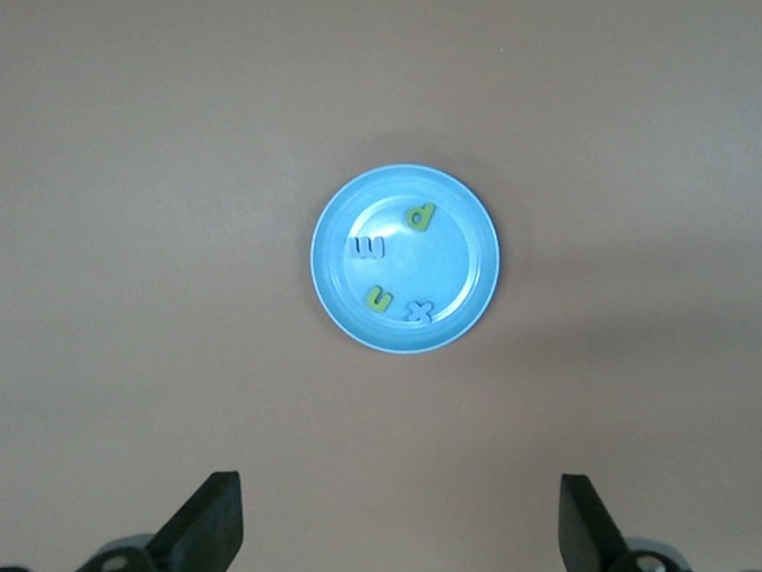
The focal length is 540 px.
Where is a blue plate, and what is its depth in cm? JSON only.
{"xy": [465, 274], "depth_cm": 59.2}
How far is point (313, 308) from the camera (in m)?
0.604
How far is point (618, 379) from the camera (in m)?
0.617
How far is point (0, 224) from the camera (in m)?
0.588
